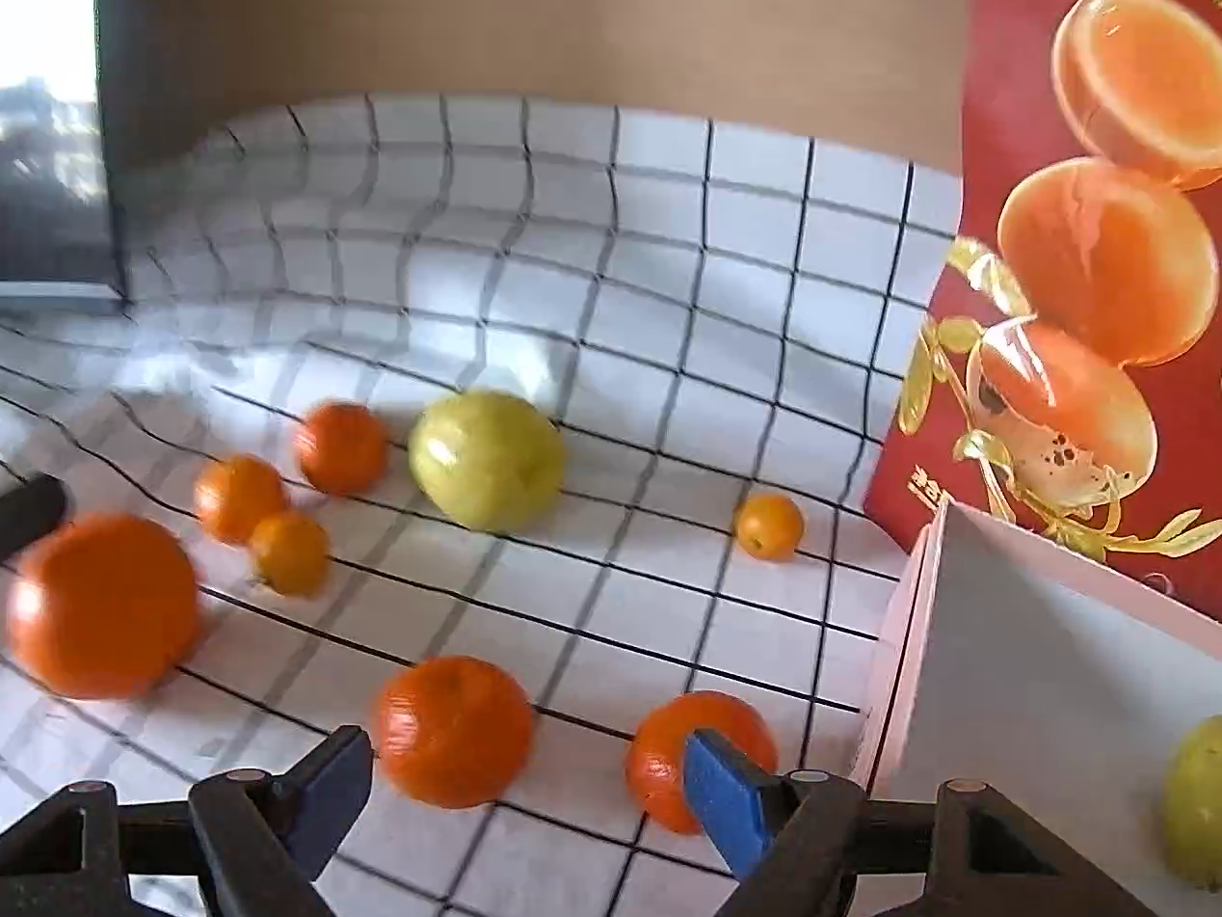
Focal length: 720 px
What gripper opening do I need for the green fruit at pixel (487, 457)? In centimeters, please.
approx. 6.5 cm
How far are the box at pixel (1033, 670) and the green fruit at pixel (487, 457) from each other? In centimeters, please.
approx. 24.7 cm
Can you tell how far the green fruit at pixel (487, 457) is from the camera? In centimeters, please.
approx. 28.7 cm
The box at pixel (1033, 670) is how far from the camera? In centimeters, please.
approx. 24.1 cm
